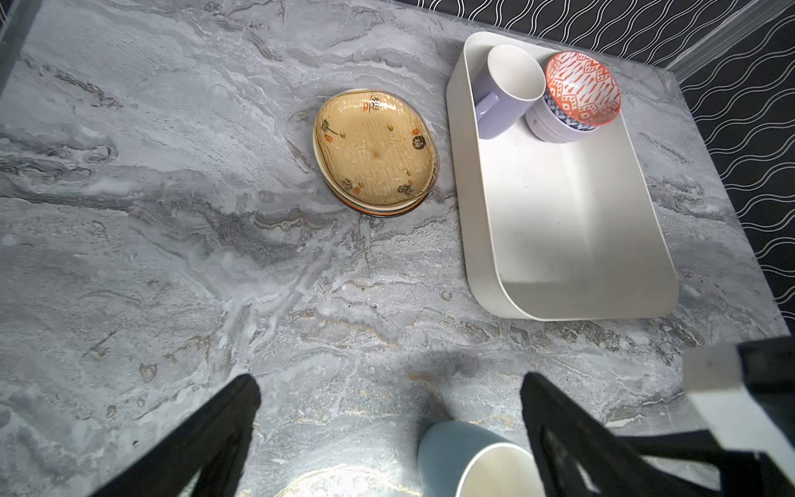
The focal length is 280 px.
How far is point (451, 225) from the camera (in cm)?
37.2
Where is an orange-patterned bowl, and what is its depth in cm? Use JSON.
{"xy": [584, 88], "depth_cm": 43.4}
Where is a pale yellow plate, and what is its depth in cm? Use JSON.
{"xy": [377, 156], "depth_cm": 34.5}
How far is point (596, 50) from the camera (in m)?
0.628
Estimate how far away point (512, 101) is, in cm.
34.7
